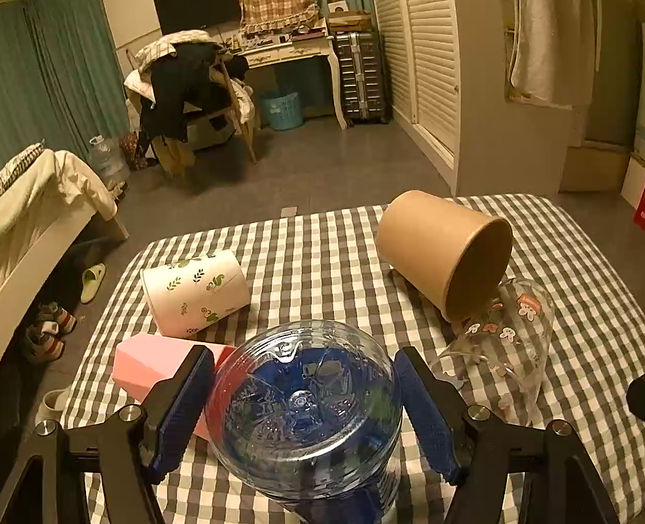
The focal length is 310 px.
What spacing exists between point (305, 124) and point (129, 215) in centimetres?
152.4

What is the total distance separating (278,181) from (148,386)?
157.5 cm

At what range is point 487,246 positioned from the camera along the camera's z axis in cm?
23.4

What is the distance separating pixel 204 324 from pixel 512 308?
22.8 cm

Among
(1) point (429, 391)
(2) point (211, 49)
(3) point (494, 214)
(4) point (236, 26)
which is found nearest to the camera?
(1) point (429, 391)

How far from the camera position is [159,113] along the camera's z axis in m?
1.308

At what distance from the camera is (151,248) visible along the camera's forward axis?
37.9cm

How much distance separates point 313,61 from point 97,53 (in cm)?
217.5

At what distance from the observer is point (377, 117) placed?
2151 millimetres

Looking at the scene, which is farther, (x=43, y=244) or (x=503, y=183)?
(x=503, y=183)

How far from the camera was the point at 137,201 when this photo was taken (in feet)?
5.952

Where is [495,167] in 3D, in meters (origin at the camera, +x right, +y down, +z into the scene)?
(0.760, -0.411, 1.174)

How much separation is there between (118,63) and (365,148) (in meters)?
2.524

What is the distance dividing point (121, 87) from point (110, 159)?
3.005ft

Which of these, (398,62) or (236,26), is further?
(236,26)

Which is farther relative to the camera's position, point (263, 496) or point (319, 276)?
point (319, 276)

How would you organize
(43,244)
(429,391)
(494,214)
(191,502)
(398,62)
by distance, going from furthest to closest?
(398,62), (43,244), (494,214), (191,502), (429,391)

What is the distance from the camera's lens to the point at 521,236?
302 mm

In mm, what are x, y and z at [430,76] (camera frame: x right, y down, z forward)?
(585, -982, 1379)

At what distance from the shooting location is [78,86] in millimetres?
2137

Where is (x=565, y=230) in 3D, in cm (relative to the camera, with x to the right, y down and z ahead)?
(29.9, -4.0, 29.8)

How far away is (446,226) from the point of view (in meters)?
0.207

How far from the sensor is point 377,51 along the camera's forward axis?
5.937 ft
